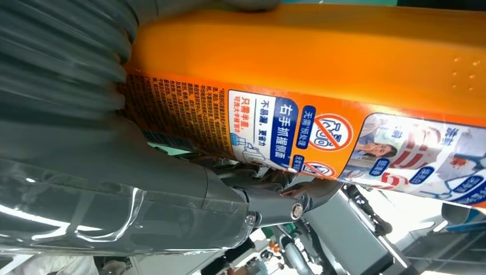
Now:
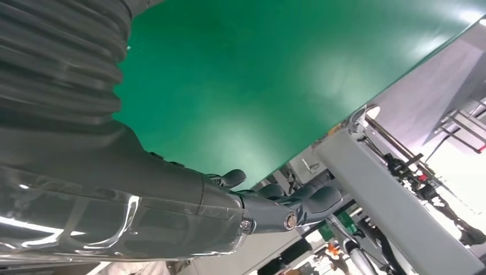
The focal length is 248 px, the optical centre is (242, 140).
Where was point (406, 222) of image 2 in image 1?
[332, 218]
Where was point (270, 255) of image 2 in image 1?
[214, 254]
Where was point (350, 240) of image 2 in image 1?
[286, 235]
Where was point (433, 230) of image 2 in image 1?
[353, 225]
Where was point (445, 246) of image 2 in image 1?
[360, 238]
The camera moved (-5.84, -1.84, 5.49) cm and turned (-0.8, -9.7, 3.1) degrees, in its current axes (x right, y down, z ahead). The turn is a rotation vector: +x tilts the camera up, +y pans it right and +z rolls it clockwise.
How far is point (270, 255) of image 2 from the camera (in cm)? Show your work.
In image 1: (214, 254)
Lens distortion: small
Corrected for the turn = (214, 254) rotated by (0.8, 9.7, -3.1) degrees = (262, 250)
Shift in x = 262 − 270 = -8 px, too small to triangulate
Estimated depth ≈ 198.0 cm
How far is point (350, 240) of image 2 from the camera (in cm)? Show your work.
In image 1: (286, 235)
Lens distortion: small
Corrected for the turn = (286, 235) rotated by (0.8, 9.7, -3.1) degrees = (336, 232)
Shift in x = 336 − 350 = -14 px
Pixels from centre = 336 − 242 = 94 px
Depth = (focal length × move right − pixels from centre × move ahead) / shift = (248 × (-5.84) − 94 × 5.49) / (-14) = (-1448.32 − 516.06) / (-14) = -1964.38 / (-14) = 140.3 cm
